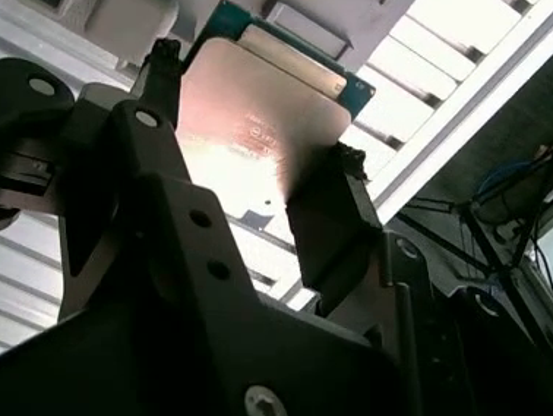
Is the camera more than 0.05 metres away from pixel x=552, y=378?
yes
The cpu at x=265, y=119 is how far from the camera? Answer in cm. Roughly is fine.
14
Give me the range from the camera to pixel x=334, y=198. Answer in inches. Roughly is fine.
6
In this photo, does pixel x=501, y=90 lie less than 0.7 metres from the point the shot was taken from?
yes
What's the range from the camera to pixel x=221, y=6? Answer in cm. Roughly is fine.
13
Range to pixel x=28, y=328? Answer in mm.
516
